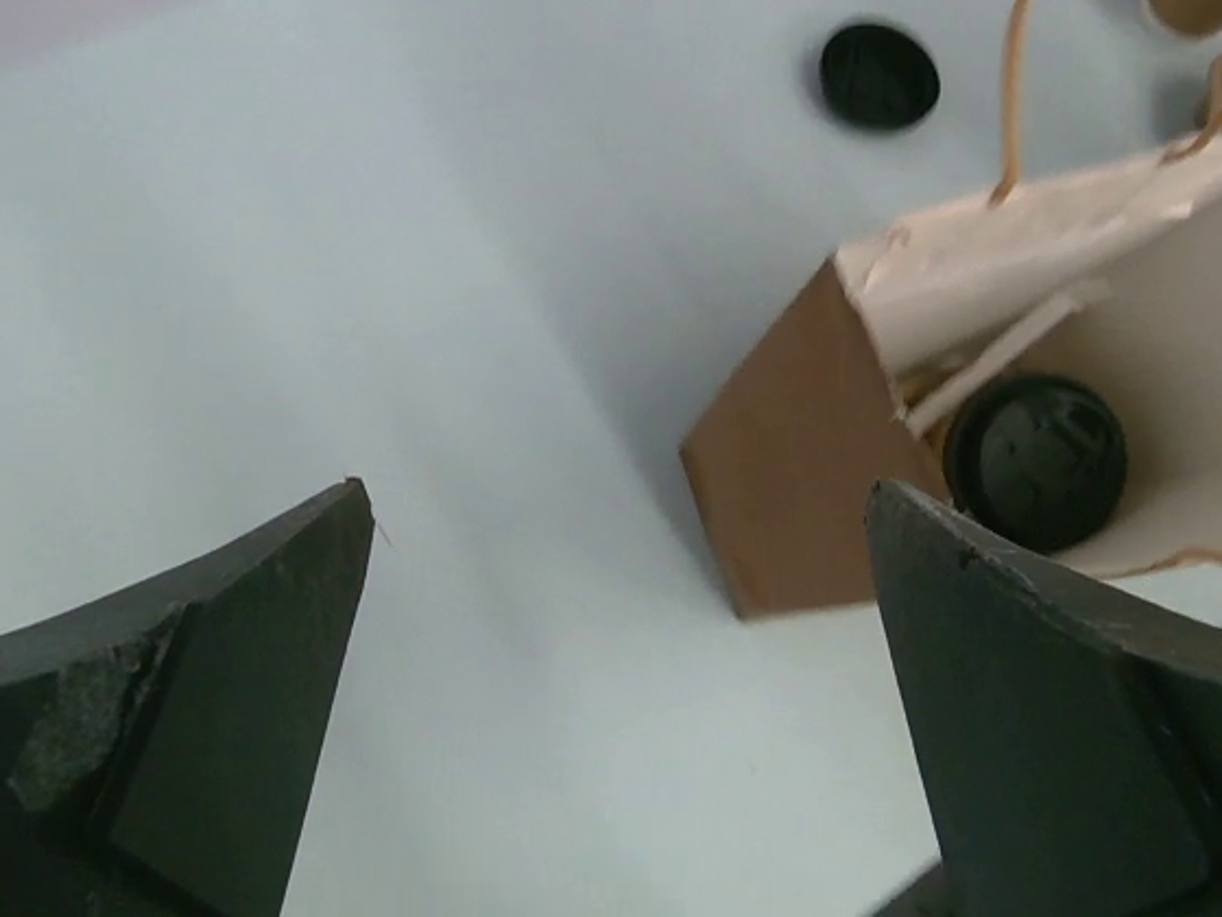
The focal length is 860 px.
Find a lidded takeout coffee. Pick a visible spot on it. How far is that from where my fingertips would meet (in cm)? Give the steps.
Where the fingertips would meet: pixel (614, 501), depth ≈ 14.9 cm
Lidded takeout coffee: pixel (1035, 461), depth ≈ 41.0 cm
Ahead = object depth - fingertip depth = 41.0 - 14.9 = 26.1 cm
Right of the fingertips ≈ 20.0 cm
Down from the fingertips ≈ 1.2 cm
Total distance = sqrt(ahead^2 + right^2 + down^2) = sqrt(26.1^2 + 20.0^2 + 1.2^2) = 32.9 cm
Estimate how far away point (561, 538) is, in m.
0.496
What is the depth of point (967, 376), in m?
0.445
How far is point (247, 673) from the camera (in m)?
0.102
